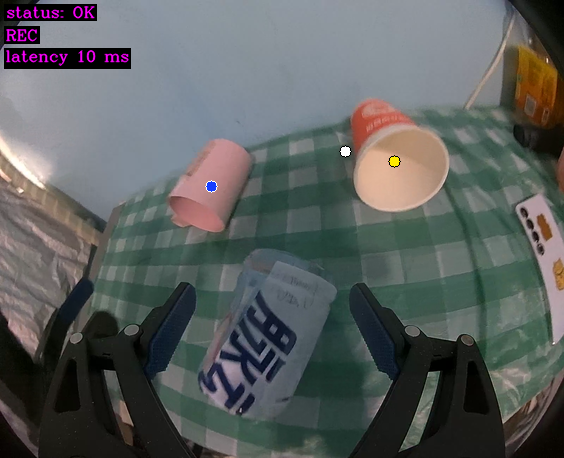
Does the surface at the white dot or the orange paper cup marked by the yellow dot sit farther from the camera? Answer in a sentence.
Between the surface at the white dot and the orange paper cup marked by the yellow dot, the object deeper in the scene is the surface at the white dot.
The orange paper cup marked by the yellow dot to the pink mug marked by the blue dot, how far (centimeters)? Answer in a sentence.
The segment joining the orange paper cup marked by the yellow dot and the pink mug marked by the blue dot has a length of 19.5 cm.
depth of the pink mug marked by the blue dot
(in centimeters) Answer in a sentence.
The pink mug marked by the blue dot sits 21.4 cm from the camera.
